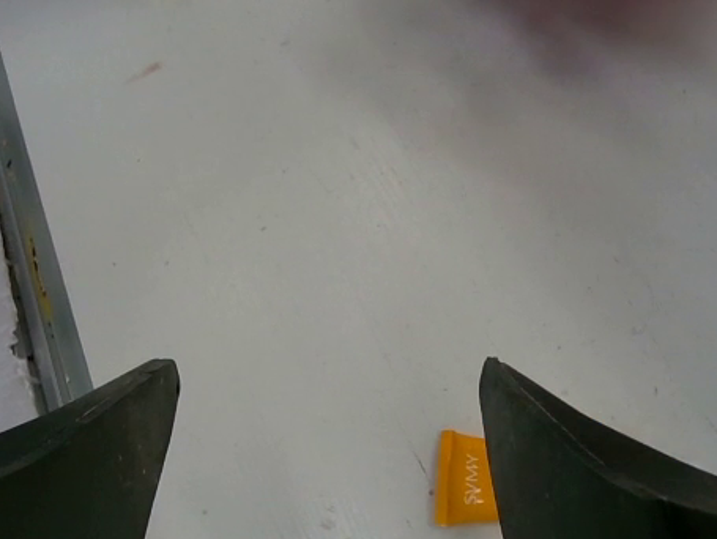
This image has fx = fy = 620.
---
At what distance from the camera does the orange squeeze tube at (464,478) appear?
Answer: 28.9 cm
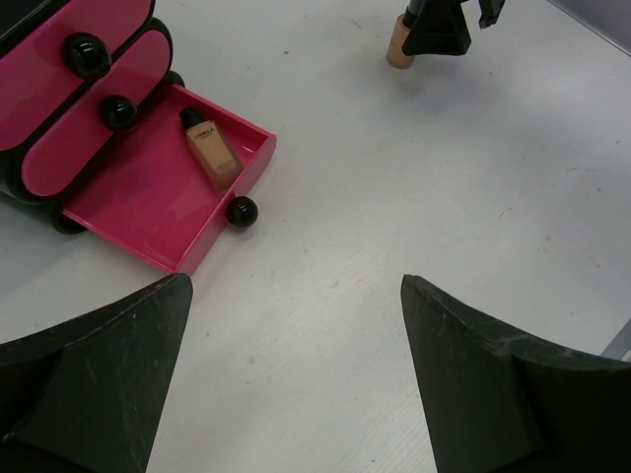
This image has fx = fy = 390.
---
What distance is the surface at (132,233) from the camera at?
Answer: 36.6 cm
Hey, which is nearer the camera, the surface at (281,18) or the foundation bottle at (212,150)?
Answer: The foundation bottle at (212,150)
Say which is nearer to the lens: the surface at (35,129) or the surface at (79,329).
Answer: The surface at (79,329)
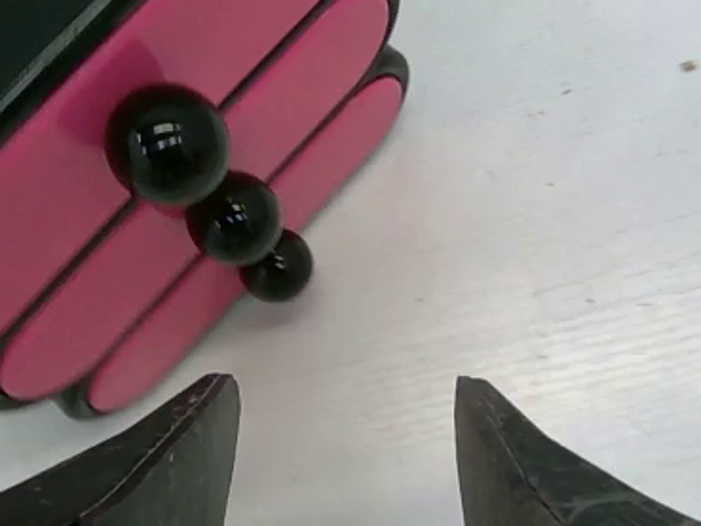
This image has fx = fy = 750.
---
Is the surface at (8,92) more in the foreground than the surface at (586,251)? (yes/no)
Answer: Yes
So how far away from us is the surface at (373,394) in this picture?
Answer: 31.9 cm
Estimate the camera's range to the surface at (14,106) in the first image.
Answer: 47.7 cm
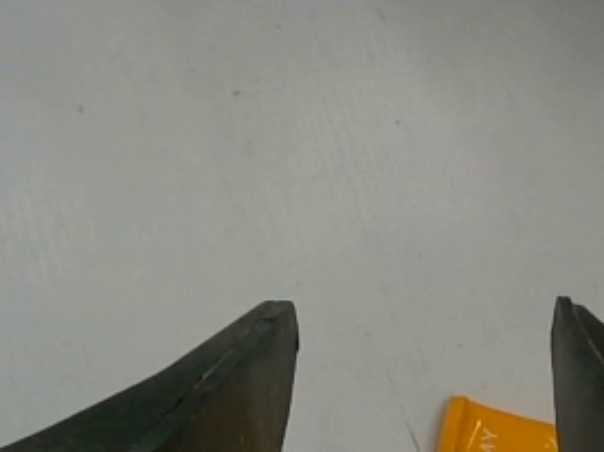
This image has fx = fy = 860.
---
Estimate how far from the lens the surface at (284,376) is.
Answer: 14.7 cm
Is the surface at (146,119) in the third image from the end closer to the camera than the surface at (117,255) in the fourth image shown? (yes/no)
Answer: No
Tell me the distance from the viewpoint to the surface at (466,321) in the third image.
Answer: 32.2 cm
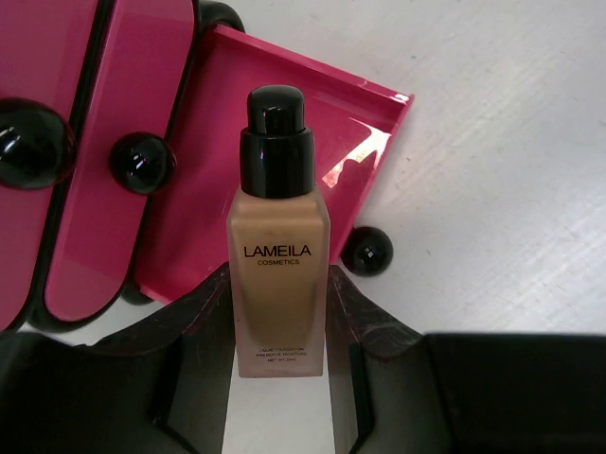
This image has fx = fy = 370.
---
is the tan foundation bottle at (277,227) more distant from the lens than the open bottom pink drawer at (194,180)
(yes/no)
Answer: No
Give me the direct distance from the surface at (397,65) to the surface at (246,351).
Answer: 19.4 cm
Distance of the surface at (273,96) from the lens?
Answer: 10.2 cm
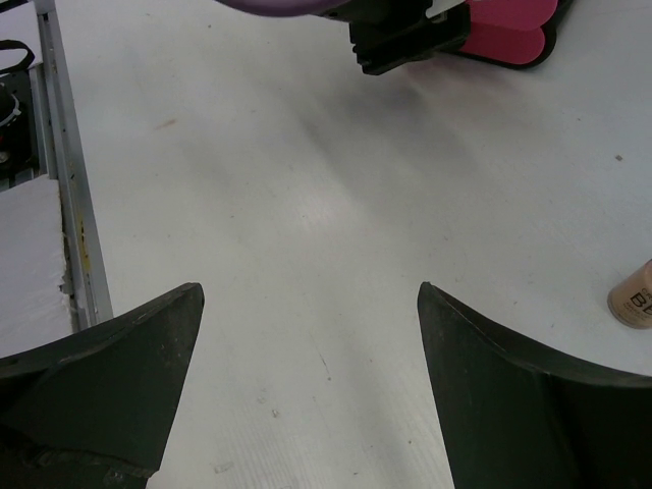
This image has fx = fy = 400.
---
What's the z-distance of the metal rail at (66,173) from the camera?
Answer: 46.2 cm
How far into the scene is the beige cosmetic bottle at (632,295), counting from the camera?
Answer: 27.4 cm
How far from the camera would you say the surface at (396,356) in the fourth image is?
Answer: 32.8 cm
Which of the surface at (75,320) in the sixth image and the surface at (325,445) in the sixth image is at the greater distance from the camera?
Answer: The surface at (75,320) in the sixth image
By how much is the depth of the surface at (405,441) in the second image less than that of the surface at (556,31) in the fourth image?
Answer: 7.6 cm
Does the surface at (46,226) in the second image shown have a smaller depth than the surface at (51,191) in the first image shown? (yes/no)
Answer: Yes
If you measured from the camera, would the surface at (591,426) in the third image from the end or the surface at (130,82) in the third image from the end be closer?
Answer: The surface at (591,426) in the third image from the end
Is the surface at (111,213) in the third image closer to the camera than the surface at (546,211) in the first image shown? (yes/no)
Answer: Yes
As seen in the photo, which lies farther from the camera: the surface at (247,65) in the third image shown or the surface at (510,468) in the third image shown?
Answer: The surface at (247,65) in the third image shown
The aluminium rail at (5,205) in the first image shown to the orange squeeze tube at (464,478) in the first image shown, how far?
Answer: 37.3 cm
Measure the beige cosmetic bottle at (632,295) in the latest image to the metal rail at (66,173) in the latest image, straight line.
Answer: 56.3 cm
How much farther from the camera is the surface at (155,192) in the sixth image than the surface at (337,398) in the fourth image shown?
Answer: 10.2 cm
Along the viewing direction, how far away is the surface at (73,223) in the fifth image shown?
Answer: 17.2 cm
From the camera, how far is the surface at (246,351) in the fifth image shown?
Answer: 13.0 cm
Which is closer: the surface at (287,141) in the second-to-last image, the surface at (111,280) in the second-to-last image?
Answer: The surface at (287,141) in the second-to-last image
